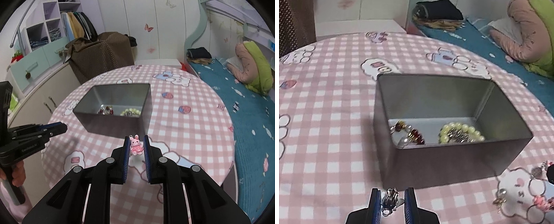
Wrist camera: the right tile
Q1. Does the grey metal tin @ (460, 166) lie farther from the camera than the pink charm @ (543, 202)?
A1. nope

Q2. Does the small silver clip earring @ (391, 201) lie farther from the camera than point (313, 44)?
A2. nope

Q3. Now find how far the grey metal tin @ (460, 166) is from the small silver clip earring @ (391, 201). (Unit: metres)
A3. 0.079 m

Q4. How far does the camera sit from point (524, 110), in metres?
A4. 0.344 m

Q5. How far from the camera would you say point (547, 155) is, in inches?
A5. 10.7 in

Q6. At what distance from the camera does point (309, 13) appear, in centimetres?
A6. 91.0 cm

